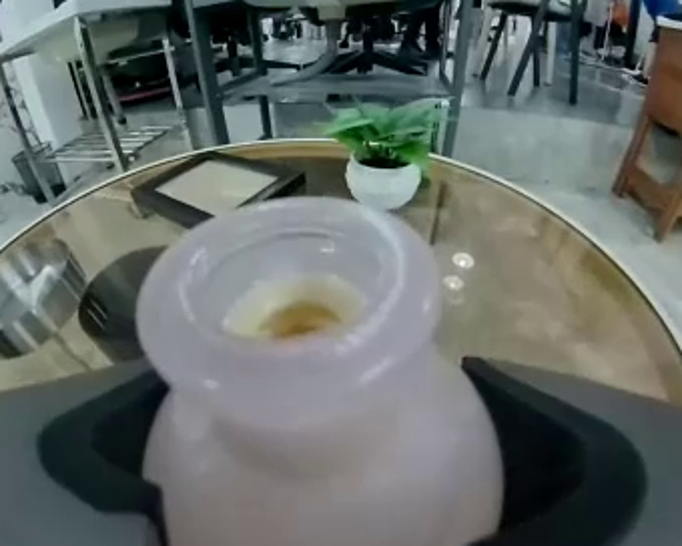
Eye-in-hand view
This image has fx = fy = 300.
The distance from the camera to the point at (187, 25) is 93.0 centimetres.
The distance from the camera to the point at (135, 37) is 79.0 centimetres.
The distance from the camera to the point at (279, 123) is 110.3 centimetres.
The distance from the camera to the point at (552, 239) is 23.1 centimetres.
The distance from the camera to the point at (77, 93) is 114.6 centimetres.
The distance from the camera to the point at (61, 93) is 106.6 centimetres.
